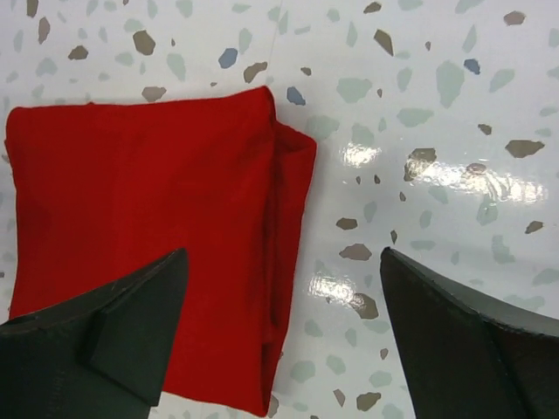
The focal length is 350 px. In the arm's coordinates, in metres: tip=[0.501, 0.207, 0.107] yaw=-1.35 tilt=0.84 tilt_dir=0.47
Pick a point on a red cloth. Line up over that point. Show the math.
Red cloth: at (123, 185)
Where the gripper would land: (320, 232)
Offset right in the picture ~ -0.148 m
Offset up in the picture ~ 0.033 m
Picture right, in the arm's axes = (cos(yaw), sin(yaw)) = (cos(-1.35), sin(-1.35)) = (0.219, -0.976)
Picture up, in the arm's axes = (-sin(yaw), cos(yaw)) = (0.976, 0.219)
Move = offset right * picture right + offset up * picture up = -0.148 * (0.219, -0.976) + 0.033 * (0.976, 0.219) = (0.000, 0.152) m
New position = tip + move = (0.501, 0.207) + (0.000, 0.152) = (0.501, 0.359) m
Length of the move = sqrt(0.000**2 + 0.152**2) = 0.152 m
Already lined up (within 0.02 m)? 0.152 >= 0.02, so no
